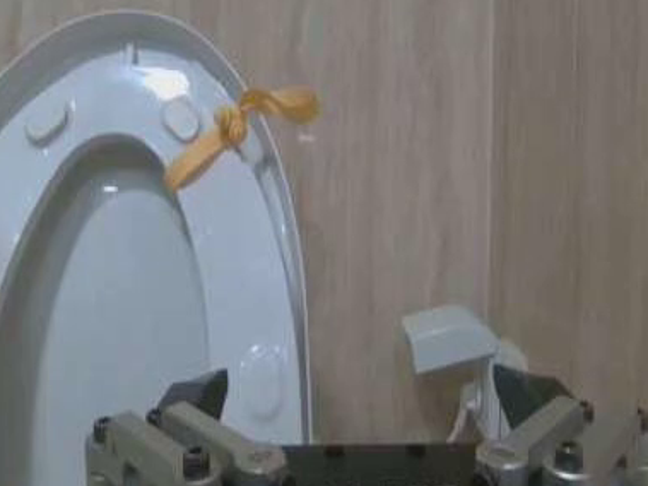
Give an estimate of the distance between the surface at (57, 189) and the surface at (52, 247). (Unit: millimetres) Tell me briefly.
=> The 3D distance between the surface at (57, 189) and the surface at (52, 247) comes to 43 millimeters.
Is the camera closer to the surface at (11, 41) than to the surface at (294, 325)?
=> No
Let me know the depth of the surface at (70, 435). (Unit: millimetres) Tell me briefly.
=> In camera coordinates, the surface at (70, 435) has a depth of 533 millimeters.
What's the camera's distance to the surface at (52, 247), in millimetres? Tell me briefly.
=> In camera coordinates, the surface at (52, 247) has a depth of 541 millimeters.
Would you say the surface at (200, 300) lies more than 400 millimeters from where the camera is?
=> Yes
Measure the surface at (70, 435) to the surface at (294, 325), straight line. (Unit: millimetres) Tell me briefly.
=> The distance separating the surface at (70, 435) and the surface at (294, 325) is roughly 236 millimeters.
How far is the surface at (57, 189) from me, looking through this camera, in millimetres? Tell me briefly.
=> From the lens, the surface at (57, 189) is about 539 millimeters away.
